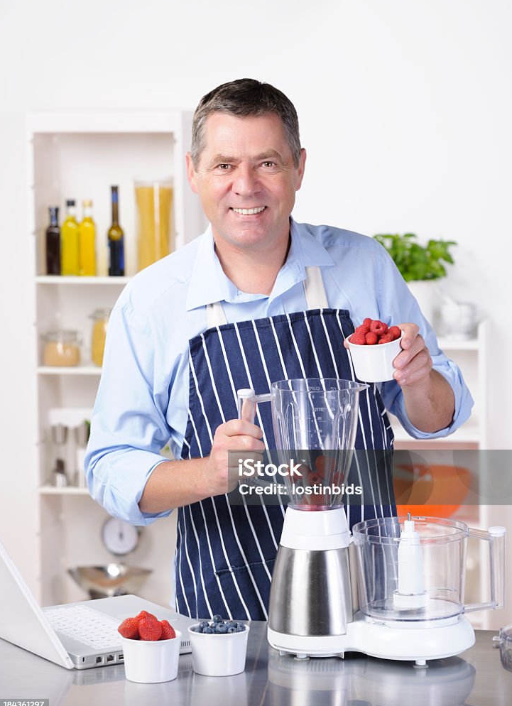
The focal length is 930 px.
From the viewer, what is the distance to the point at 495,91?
3.40 metres

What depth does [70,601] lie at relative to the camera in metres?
3.62

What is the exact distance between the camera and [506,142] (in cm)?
341

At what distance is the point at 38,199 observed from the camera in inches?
136

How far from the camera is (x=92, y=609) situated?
1.57 meters

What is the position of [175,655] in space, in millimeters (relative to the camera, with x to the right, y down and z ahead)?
(-110, 416, 1272)

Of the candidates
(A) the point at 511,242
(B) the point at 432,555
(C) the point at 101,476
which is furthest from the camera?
(A) the point at 511,242

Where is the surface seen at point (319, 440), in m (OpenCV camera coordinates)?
(0.10, 0.14, 1.44)

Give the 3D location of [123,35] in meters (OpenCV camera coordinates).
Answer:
(-0.51, -1.22, 3.57)

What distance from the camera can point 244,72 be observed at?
354cm

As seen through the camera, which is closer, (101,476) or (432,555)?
(432,555)

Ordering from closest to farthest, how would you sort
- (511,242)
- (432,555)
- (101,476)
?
(432,555), (101,476), (511,242)

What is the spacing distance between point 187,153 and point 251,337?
14.9 inches

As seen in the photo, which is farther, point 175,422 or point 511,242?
point 511,242

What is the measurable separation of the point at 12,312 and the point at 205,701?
269 centimetres

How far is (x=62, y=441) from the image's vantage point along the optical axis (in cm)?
354

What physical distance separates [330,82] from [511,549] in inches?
74.9

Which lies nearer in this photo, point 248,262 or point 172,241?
point 248,262

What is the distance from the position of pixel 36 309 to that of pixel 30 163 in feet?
1.77

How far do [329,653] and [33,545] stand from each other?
8.44ft

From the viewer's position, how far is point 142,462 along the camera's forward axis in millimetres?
1665

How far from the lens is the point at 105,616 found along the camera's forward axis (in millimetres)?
1522

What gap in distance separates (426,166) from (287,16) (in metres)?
0.77
